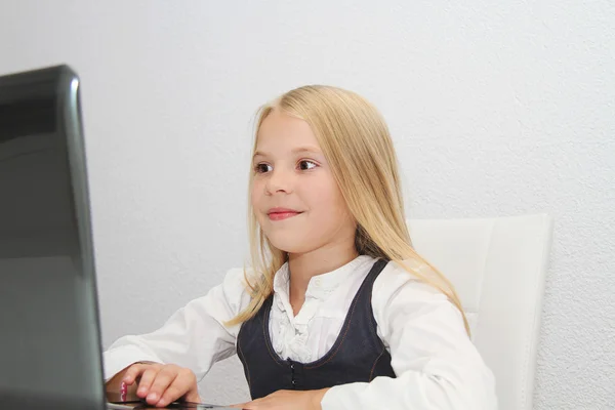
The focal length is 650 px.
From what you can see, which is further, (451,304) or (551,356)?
(551,356)

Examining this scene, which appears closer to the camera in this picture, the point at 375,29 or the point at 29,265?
the point at 29,265

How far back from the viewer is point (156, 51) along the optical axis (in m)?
1.73

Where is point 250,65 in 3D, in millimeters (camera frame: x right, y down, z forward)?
(-138, -340, 1570)

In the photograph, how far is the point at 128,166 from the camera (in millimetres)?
1767

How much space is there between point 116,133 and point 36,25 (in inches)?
19.2

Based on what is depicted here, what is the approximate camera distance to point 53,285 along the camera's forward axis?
34cm

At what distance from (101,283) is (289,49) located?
851 millimetres

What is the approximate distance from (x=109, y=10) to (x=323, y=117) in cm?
119

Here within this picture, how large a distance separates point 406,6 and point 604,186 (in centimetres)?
54

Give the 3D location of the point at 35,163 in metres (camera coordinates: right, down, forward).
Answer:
(-0.14, -0.02, 0.33)

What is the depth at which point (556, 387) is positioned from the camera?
122cm

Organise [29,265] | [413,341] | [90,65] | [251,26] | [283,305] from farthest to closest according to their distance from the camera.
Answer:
[90,65], [251,26], [283,305], [413,341], [29,265]

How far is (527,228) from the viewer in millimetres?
861

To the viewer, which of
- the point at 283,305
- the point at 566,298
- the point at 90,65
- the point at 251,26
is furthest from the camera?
the point at 90,65

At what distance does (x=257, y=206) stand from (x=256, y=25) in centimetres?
80

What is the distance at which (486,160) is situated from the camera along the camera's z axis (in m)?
1.26

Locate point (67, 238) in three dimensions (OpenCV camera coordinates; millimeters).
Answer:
(-124, 17, 333)

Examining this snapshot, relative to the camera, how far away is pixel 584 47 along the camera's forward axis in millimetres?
1179

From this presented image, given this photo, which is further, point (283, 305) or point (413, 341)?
point (283, 305)

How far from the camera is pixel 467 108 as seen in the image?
1.29 metres

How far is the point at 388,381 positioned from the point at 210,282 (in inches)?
39.7

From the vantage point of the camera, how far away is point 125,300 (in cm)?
178
